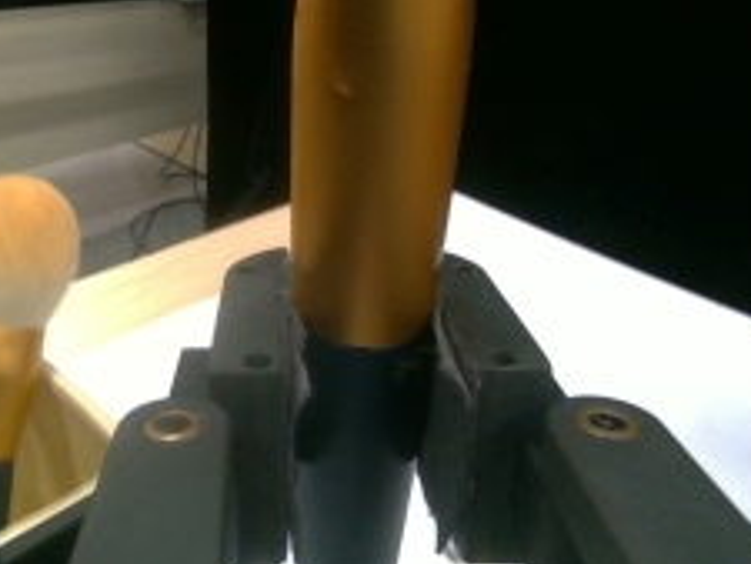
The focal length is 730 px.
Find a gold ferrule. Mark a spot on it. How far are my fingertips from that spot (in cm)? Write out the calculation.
Where the fingertips would meet: pixel (347, 305), depth ≈ 11.2 cm
Gold ferrule: pixel (385, 8), depth ≈ 7.1 cm
Ahead = object depth - fingertip depth = 7.1 - 11.2 = -4.1 cm
Right of the fingertips ≈ 0.0 cm
Down from the fingertips ≈ -3.2 cm
Distance = sqrt(ahead^2 + right^2 + down^2) = sqrt((-4.1)^2 + 0.0^2 + (-3.2)^2) = 5.2 cm
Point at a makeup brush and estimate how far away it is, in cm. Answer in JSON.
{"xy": [8, 245], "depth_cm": 23.5}
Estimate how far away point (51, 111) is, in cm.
160.7
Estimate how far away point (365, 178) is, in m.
0.077
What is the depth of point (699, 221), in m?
0.984
